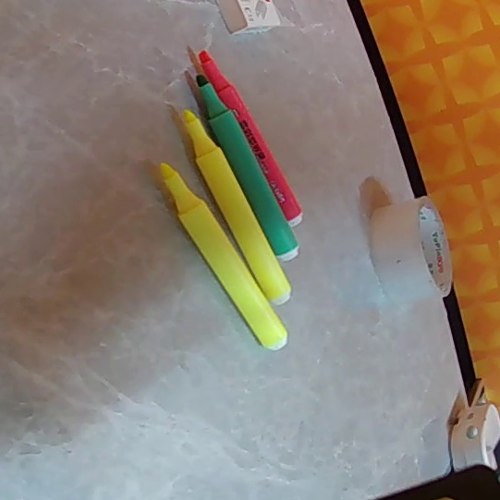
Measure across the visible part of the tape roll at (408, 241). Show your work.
True size: about 8.3 cm
Opposite edges: (401, 203), (419, 299)
Size in the image = sqrt((419 - 401)^2 + (299 - 203)^2) = 98 px
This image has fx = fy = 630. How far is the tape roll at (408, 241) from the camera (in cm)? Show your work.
Depth = focal length * true size / size in the image = 630 * 8.3 / 98 = 53.4 cm
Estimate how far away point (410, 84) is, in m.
0.70
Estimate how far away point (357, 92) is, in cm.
57.6
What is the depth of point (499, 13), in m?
0.62
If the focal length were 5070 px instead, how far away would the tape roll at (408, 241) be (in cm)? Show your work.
Depth = focal length * true size / size in the image = 5070 * 8.3 / 98 = 429.4 cm
